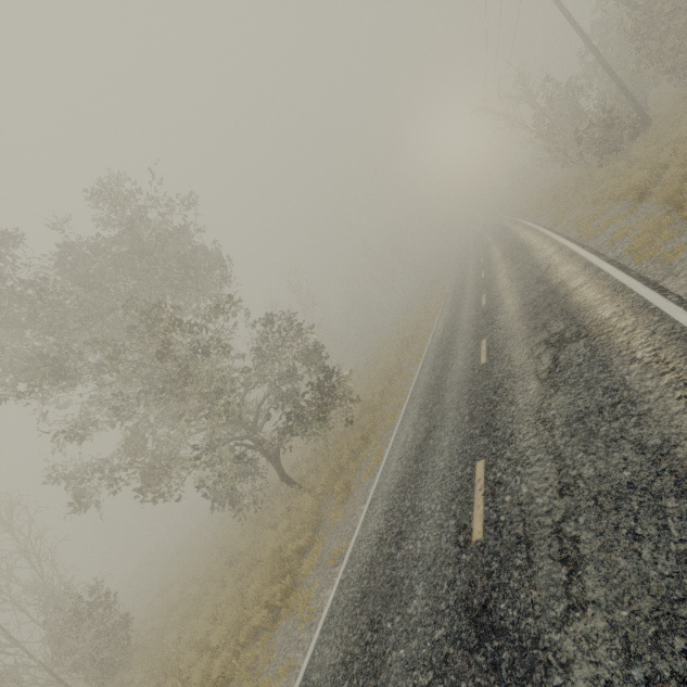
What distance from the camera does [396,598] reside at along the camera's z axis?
203 inches

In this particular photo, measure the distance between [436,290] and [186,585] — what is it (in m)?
30.6

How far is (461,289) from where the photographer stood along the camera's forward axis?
2249 cm

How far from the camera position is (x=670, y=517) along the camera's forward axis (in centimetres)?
324

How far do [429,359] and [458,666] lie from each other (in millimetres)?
12003

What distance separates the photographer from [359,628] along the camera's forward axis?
5316 millimetres

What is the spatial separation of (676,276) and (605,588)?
6097 millimetres

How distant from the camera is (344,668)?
4941 mm

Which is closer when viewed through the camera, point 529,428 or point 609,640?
point 609,640

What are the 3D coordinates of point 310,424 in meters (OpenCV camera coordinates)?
(-1.25, 3.19, 13.58)

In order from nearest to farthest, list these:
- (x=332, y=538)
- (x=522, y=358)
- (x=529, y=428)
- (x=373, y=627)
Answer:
(x=373, y=627) → (x=529, y=428) → (x=522, y=358) → (x=332, y=538)

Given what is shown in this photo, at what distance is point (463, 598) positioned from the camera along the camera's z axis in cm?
423

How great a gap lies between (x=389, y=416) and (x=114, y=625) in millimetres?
15683

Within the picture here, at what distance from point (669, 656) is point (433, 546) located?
3.16 meters

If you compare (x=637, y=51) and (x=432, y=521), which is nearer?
(x=432, y=521)

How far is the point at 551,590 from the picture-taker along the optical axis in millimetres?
3508

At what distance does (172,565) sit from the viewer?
90.3ft

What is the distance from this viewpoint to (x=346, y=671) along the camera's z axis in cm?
486

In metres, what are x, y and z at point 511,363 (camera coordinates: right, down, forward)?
(4.05, 0.47, 8.31)

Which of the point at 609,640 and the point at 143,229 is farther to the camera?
the point at 143,229

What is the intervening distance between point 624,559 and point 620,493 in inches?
30.3

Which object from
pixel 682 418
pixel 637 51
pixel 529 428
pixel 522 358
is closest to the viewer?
pixel 682 418

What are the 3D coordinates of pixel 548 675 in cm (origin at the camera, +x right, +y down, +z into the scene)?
(178, 288, 298)
